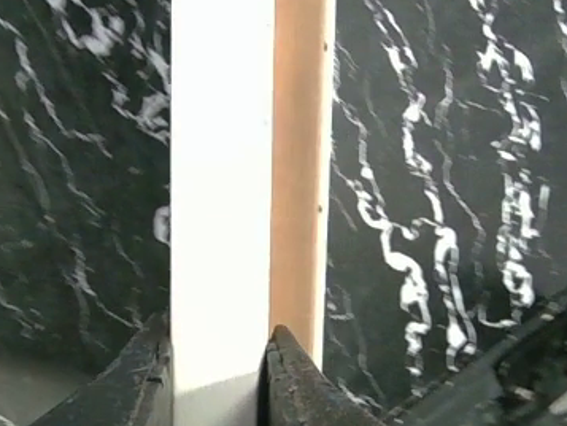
Work out how far the spot at (497, 107) is from the camera's viewpoint. I need it in mm. 537 mm
Which lies at the greater depth: the spot at (191, 277) or the spot at (110, 69)? the spot at (110, 69)
What distance separates the spot at (148, 193) from the camera? I need it in mm. 390 mm
How much more distant from the viewpoint is the spot at (111, 2) than the spot at (191, 135)? I need it in mm. 257 mm
How far off is the spot at (405, 91) from whoever took this picture? I need it in mm. 487 mm
So how far is the spot at (497, 107) from the spot at (110, 69)? I need it in mm. 304 mm
Please compute the straight-line distance between the spot at (191, 135) and the spot at (405, 91). I need it in mm. 393 mm
Estimate the true distance between the spot at (191, 277) and the spot at (148, 193). I need it in mm. 282 mm
